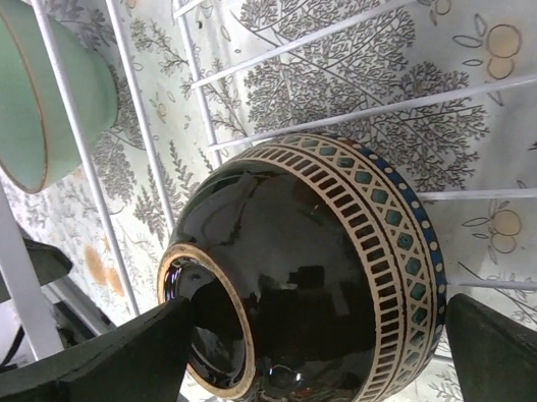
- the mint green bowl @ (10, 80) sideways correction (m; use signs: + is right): -0.215
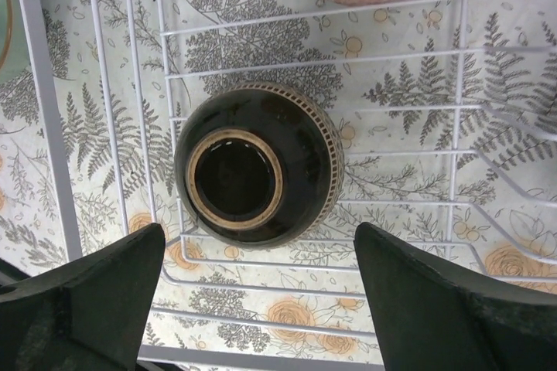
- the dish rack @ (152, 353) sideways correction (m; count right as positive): -0.058
